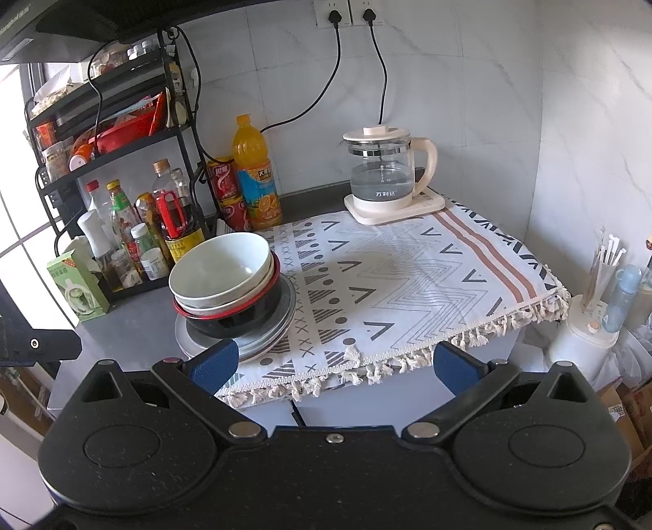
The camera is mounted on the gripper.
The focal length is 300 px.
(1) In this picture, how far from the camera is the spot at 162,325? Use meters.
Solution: 0.512 meters.
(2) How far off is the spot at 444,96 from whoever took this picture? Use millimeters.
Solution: 740 millimeters.
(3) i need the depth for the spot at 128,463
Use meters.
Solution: 0.039 meters.
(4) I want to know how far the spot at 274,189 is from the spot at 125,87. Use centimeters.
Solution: 47.9 centimeters.
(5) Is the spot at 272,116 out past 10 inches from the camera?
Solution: Yes.
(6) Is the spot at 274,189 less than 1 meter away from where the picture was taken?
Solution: Yes.
